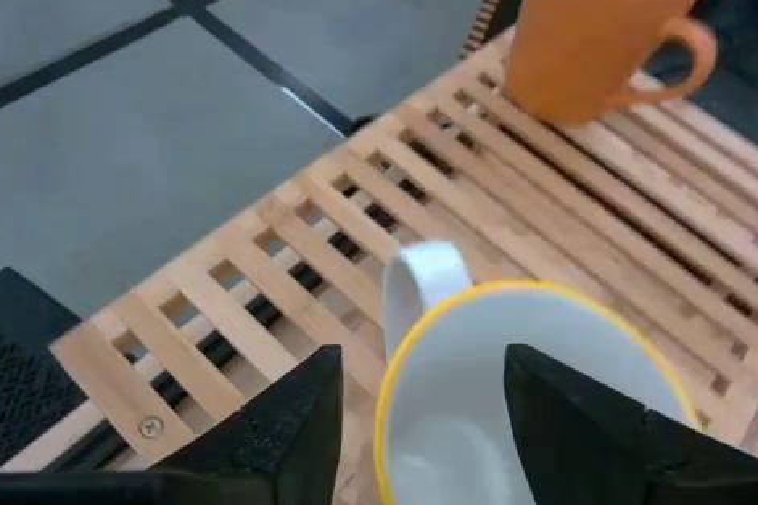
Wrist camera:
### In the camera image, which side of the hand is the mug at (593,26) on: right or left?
right

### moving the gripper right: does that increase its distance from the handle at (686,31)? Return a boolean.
false

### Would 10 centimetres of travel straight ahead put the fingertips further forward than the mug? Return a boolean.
false

